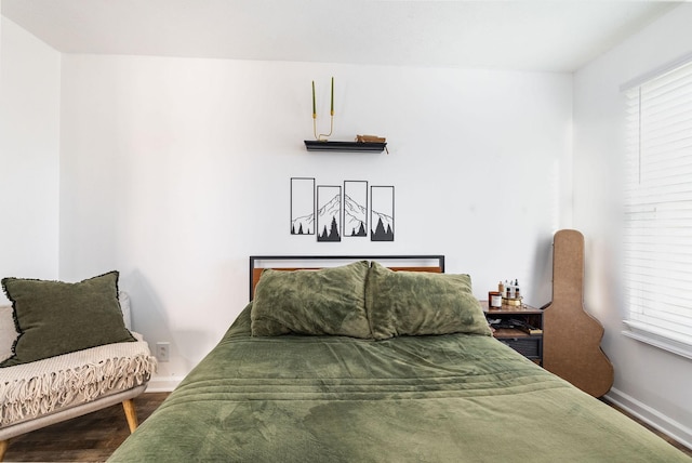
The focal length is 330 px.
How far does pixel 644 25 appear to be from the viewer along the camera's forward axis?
6.98 ft

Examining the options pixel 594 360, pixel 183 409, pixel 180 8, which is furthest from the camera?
pixel 594 360

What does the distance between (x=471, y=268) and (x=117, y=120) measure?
300 centimetres

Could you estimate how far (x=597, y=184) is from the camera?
2.52 meters

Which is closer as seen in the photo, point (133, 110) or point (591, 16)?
point (591, 16)

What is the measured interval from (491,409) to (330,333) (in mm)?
938

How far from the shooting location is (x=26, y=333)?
182 centimetres

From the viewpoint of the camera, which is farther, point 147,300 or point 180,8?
point 147,300

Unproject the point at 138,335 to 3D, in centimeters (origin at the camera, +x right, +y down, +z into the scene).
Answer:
(-138, 70, 222)

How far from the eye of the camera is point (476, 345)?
5.55 ft

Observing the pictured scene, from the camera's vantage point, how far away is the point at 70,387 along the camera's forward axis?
1.68m

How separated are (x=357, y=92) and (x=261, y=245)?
1.42 meters

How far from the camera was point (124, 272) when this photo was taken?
254cm

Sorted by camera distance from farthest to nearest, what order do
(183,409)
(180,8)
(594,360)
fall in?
1. (594,360)
2. (180,8)
3. (183,409)

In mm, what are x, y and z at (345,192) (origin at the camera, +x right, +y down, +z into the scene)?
(-4, -313, 2633)

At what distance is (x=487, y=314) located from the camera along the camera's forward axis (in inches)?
93.6

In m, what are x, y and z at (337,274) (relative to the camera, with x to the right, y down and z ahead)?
(-0.05, 0.26, 2.03)

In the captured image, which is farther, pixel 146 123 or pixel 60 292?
pixel 146 123

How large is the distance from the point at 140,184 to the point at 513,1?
2764 millimetres

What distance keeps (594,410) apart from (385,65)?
8.22 ft

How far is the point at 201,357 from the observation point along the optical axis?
2576 mm

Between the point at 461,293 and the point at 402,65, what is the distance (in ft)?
6.01

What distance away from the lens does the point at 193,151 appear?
2.56m
